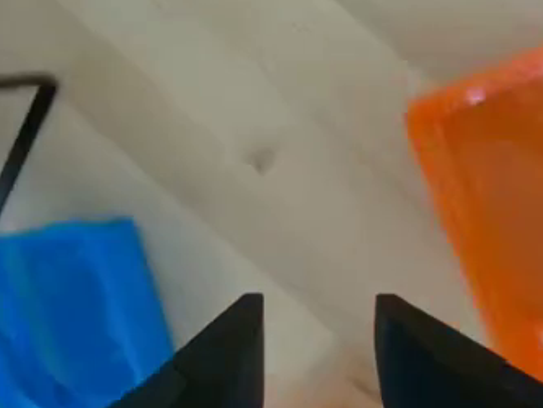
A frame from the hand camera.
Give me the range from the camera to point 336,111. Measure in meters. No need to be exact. About 0.28 meters.
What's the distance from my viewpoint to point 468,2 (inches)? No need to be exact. About 10 inches.
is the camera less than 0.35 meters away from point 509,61 Yes.
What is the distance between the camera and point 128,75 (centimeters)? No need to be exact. About 31 centimeters.
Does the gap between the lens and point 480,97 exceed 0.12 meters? Yes.
